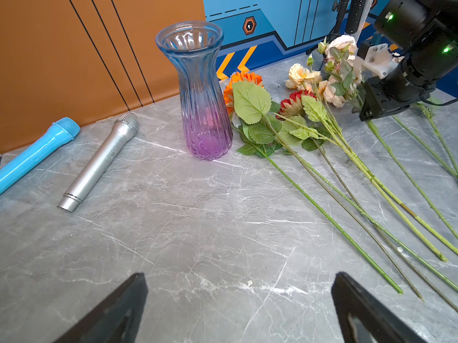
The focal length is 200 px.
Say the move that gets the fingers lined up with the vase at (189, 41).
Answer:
Just 8.3 cm left and 12.1 cm up.
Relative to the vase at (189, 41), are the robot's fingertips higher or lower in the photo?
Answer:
In the photo, the robot's fingertips appear lower than the vase at (189, 41).
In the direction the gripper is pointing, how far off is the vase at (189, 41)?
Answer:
31.0 cm ahead.
